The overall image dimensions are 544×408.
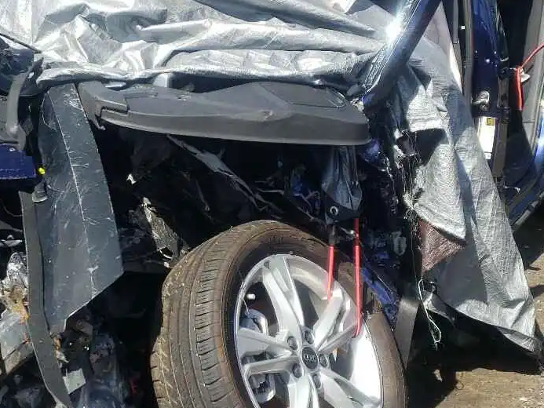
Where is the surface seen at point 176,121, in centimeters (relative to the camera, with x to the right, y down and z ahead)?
(-26, -23, 259)

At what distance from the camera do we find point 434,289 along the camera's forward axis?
3.56 m

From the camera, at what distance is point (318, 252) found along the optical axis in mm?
3031

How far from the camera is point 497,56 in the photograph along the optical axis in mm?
3988

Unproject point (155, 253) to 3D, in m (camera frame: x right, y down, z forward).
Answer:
(-0.36, 0.15, 2.86)

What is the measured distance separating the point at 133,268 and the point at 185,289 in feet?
0.73

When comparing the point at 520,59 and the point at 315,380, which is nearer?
the point at 315,380

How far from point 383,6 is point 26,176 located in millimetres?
1605

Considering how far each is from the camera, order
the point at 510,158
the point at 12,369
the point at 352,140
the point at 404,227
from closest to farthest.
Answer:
the point at 12,369 → the point at 352,140 → the point at 404,227 → the point at 510,158

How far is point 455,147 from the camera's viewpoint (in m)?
3.38

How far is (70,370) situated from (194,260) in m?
0.49

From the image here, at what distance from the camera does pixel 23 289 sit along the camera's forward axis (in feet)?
8.26

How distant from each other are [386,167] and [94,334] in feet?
3.96

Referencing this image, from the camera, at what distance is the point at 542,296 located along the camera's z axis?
4486mm

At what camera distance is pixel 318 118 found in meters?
2.81

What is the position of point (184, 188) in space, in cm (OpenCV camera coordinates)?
(-28, -5, 299)

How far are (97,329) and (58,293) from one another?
1.25 feet

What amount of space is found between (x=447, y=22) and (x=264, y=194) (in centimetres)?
117

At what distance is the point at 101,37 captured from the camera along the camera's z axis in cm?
298

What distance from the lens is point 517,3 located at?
479cm

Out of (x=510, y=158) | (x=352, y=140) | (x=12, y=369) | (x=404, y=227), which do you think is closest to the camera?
(x=12, y=369)

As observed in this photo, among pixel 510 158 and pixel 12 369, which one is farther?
pixel 510 158

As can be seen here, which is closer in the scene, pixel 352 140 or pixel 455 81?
pixel 352 140
